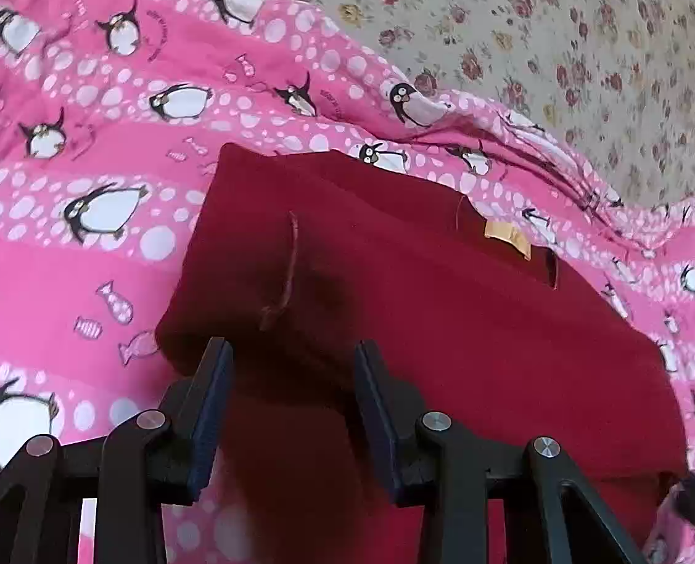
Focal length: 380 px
Prompt: Which of the spot at [557, 303] and the spot at [448, 339] is at the greater distance from the camera?
Response: the spot at [557, 303]

Prompt: In this image, is the spot at [456, 547] over 30 mm away from the camera?
Response: yes

Prompt: farther from camera: the spot at [412, 73] or the spot at [195, 14]?
Response: the spot at [412, 73]

